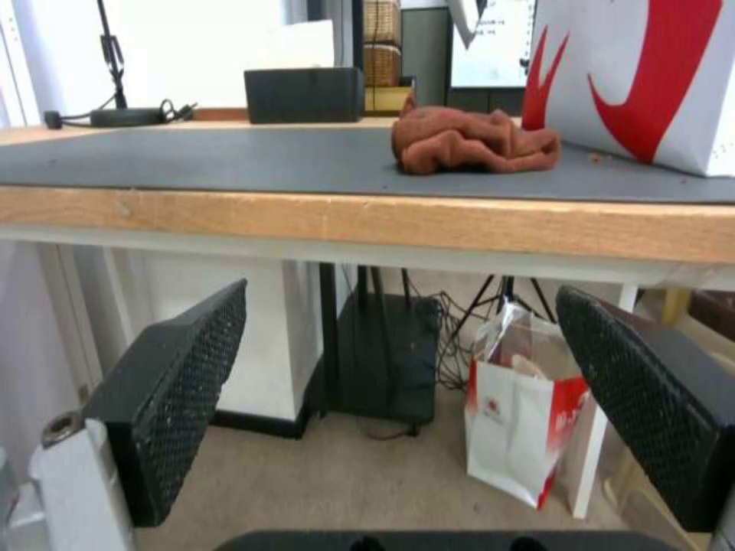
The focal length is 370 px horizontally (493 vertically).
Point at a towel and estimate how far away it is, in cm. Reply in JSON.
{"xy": [435, 138], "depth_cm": 28.1}
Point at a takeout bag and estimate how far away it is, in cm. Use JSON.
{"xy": [527, 387], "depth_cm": 92.7}
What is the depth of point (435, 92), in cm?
258.2
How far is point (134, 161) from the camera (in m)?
0.371
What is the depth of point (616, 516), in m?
0.955
